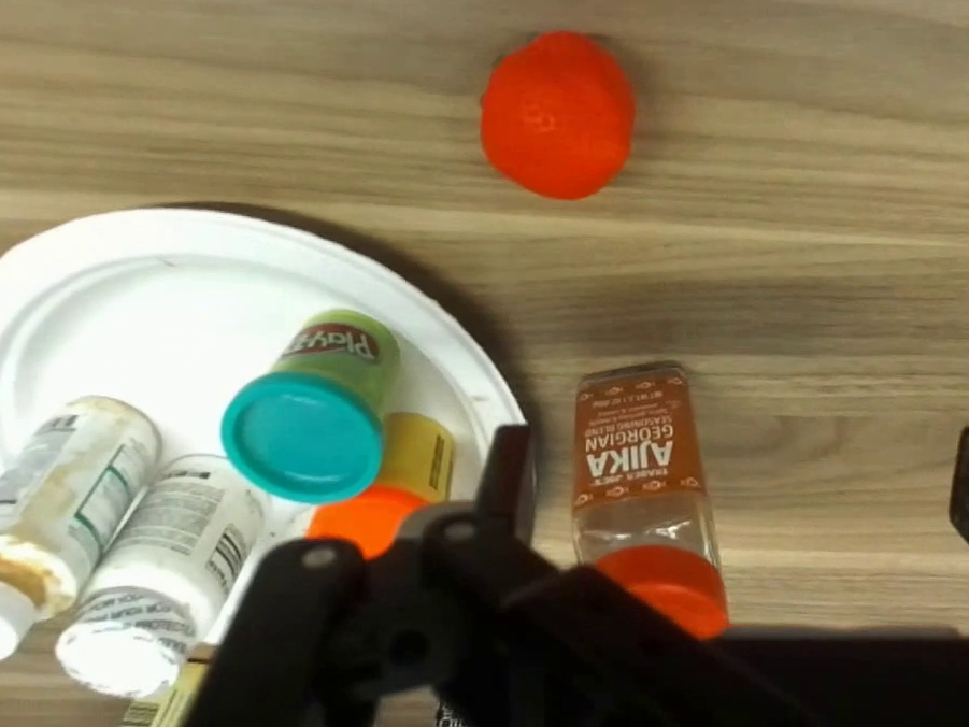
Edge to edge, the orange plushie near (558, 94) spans 1.6 inches.
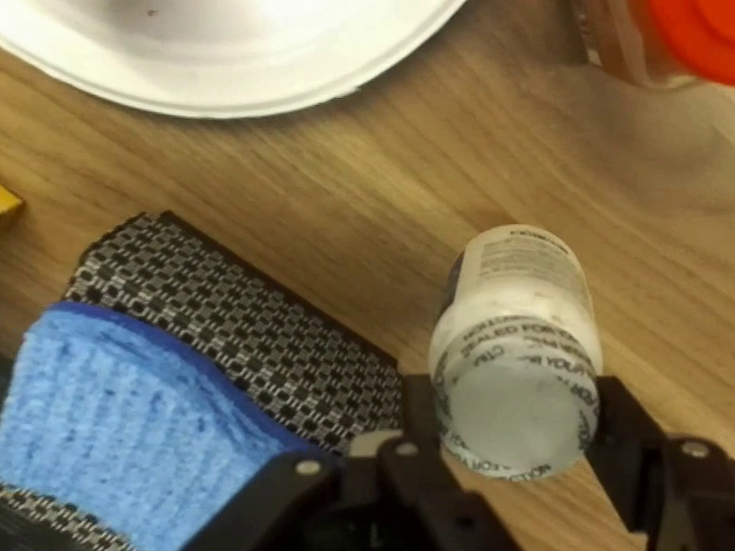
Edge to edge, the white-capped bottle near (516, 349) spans 1.7 inches.
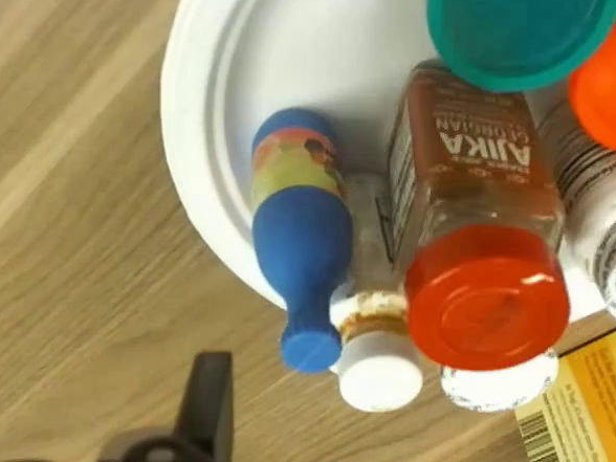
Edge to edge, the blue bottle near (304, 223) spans 1.2 inches.
